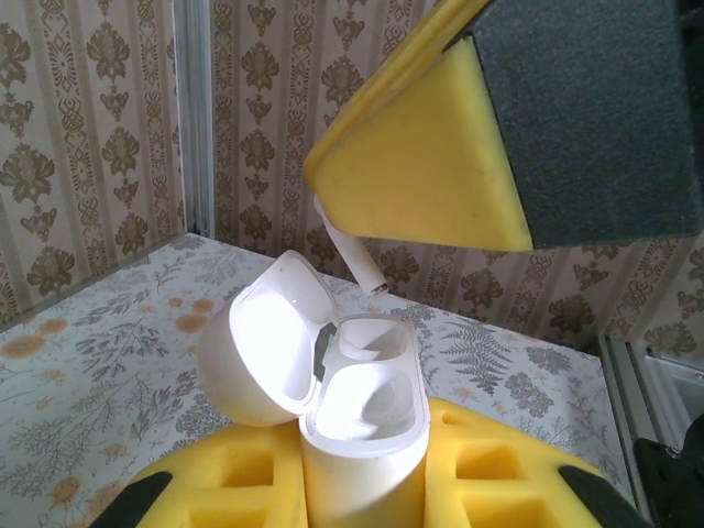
In camera coordinates, the white charging case at (363, 413) has a depth of 7.2 cm.
Measured in 3D, the distance from the white charging case at (363, 413) to the spot at pixel (32, 172) is 61.8 cm.
As far as I can tell, the spot at pixel (405, 101) is 6.6 cm from the camera.
A straight line from the spot at pixel (29, 363) to the spot at pixel (80, 210) would be 23.1 cm long.
